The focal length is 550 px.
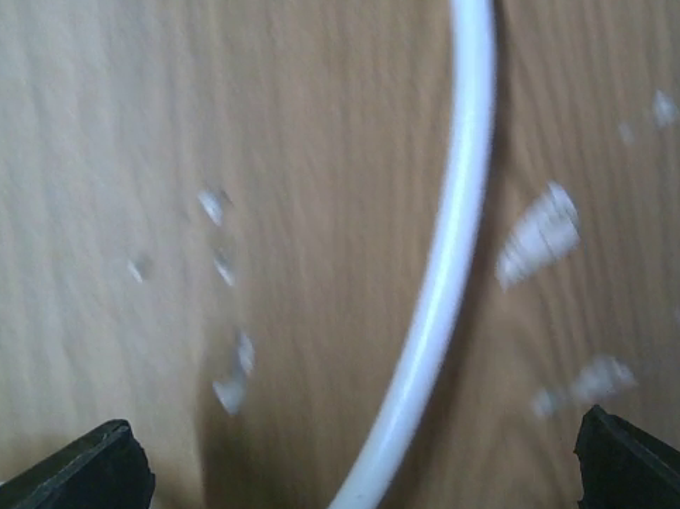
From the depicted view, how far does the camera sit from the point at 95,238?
0.11 m

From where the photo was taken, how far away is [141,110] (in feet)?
0.37

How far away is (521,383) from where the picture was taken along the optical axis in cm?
11.6

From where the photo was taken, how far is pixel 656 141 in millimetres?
113

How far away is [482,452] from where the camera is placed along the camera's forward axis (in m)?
0.12

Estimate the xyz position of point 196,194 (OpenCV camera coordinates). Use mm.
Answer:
(-29, -12, 114)

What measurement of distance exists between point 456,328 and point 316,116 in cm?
5.3

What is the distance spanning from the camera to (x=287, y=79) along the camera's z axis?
0.11m

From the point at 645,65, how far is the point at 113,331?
124 millimetres

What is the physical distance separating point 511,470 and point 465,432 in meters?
0.01

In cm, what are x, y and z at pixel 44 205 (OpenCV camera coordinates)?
(-6.0, -1.0, 11.4)

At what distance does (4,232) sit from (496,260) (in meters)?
0.10

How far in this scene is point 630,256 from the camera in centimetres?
11.5

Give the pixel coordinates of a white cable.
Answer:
[451,272]

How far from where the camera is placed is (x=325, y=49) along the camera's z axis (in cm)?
11.2
